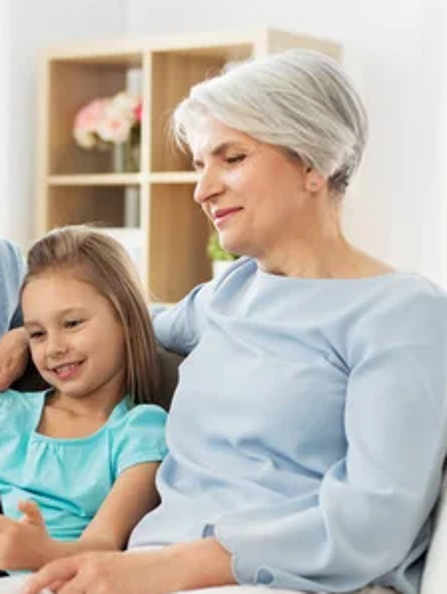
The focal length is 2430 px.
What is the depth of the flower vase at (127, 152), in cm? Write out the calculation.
Endpoints: (132, 130), (132, 172)
Physical span ≈ 8.5 cm
Span in pixels = 172 - 130 = 42 px
Distance = focal length × physical span / span in pixels = 2430 × 8.5 / 42 = 491.8 cm
